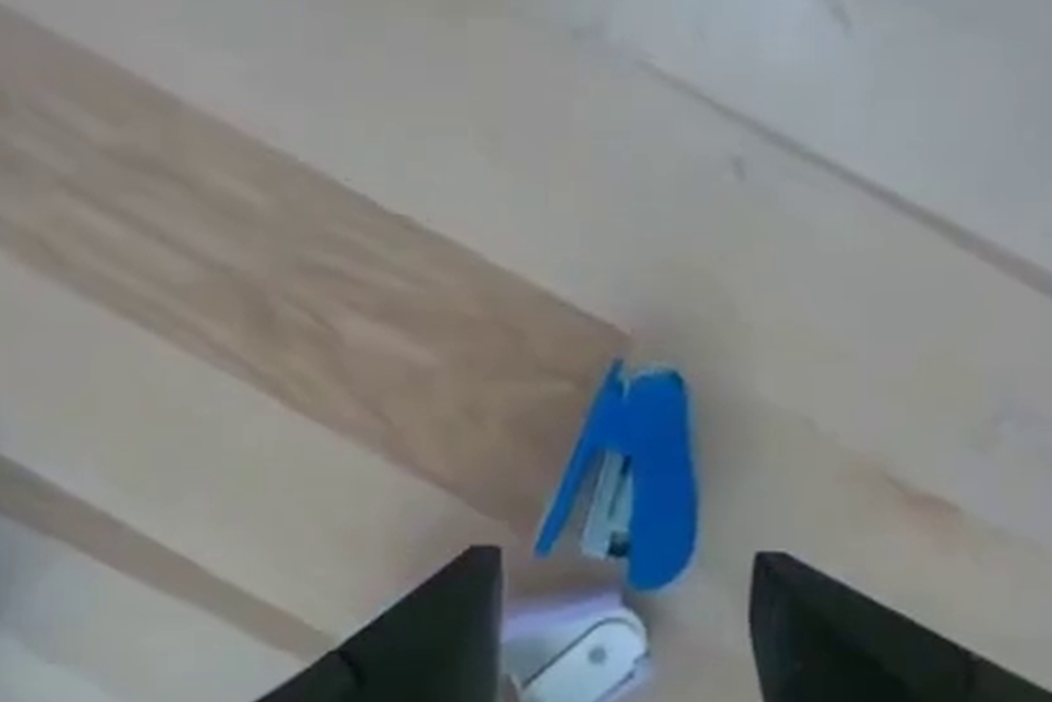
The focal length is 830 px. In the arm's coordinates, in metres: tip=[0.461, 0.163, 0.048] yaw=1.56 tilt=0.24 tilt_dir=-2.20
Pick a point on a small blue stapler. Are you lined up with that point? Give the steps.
Small blue stapler: pixel (644, 468)
Spot straight below the gripper: (653, 491)
Offset right in the picture: about -0.002 m
Offset up in the picture: about 0.004 m
Picture right, in the arm's axes = (cos(yaw), sin(yaw)) = (cos(1.56), sin(1.56)) = (0.011, 1.000)
Picture up, in the arm's axes = (-sin(yaw), cos(yaw)) = (-1.000, 0.011)
Move = offset right * picture right + offset up * picture up = -0.002 * (0.011, 1.000) + 0.004 * (-1.000, 0.011) = (-0.004, -0.002) m
Target = tip + move = (0.461, 0.163) + (-0.004, -0.002) = (0.457, 0.161) m
Distance to move = sqrt((-0.004)^2 + (-0.002)^2) = 0.004 m
Lined up (within 0.02 m)? 0.004 < 0.02, so yes
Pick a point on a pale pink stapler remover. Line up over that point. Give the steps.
Pale pink stapler remover: pixel (575, 677)
Spot straight below the gripper: (653, 491)
Offset right in the picture: about -0.015 m
Offset up in the picture: about -0.041 m
Picture right, in the arm's axes = (cos(yaw), sin(yaw)) = (cos(1.56), sin(1.56)) = (0.011, 1.000)
Picture up, in the arm's axes = (-sin(yaw), cos(yaw)) = (-1.000, 0.011)
Move = offset right * picture right + offset up * picture up = -0.015 * (0.011, 1.000) + (-0.041) * (-1.000, 0.011) = (0.041, -0.015) m
Target = tip + move = (0.461, 0.163) + (0.041, -0.015) = (0.502, 0.148) m
Distance to move = sqrt(0.041^2 + (-0.015)^2) = 0.044 m
Lined up before the move (within 0.02 m)? 0.044 >= 0.02, so no
